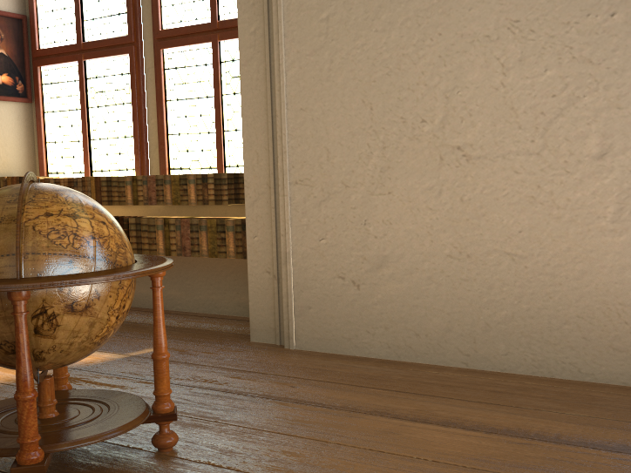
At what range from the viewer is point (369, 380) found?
17.1 ft

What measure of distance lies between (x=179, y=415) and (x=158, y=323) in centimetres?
90

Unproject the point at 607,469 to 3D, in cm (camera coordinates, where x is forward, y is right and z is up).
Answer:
(348, 135, -108)

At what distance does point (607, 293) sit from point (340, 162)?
2175 millimetres

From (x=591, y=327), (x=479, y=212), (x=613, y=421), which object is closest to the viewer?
(x=613, y=421)

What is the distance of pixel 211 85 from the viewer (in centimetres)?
778

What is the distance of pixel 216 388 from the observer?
5178mm

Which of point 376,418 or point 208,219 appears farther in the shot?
point 208,219

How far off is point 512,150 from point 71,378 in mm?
3475

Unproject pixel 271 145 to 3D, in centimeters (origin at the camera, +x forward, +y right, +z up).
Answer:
(631, -35, 74)

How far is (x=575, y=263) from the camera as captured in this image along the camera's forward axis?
493cm

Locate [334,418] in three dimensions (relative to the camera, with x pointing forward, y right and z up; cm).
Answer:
(441, 11, -104)

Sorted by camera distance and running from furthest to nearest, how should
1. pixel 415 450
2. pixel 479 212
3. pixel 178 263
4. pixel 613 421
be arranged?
pixel 178 263 → pixel 479 212 → pixel 613 421 → pixel 415 450

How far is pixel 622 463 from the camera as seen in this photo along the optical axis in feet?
11.6

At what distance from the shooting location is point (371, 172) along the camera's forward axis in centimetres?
572

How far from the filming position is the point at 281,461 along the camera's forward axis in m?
3.80

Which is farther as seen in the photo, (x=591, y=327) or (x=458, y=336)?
(x=458, y=336)

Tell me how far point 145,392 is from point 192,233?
7.68 ft

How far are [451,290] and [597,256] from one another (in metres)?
1.05

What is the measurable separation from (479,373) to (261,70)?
2962 mm

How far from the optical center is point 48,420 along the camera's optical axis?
3.82 meters

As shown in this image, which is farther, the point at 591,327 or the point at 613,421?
the point at 591,327

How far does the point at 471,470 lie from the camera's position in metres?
3.54
